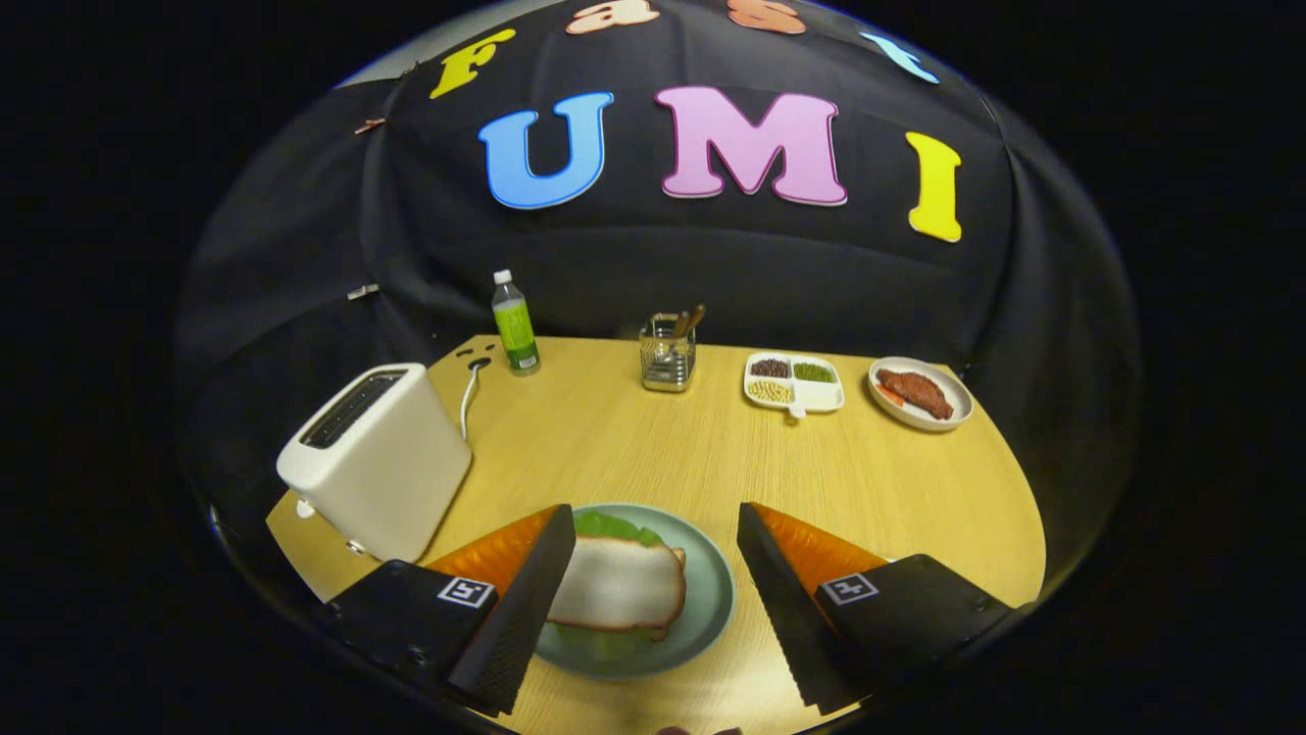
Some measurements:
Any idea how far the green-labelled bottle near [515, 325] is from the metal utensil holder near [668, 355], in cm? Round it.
28

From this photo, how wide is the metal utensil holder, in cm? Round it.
8

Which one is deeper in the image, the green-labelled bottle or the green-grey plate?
green-labelled bottle

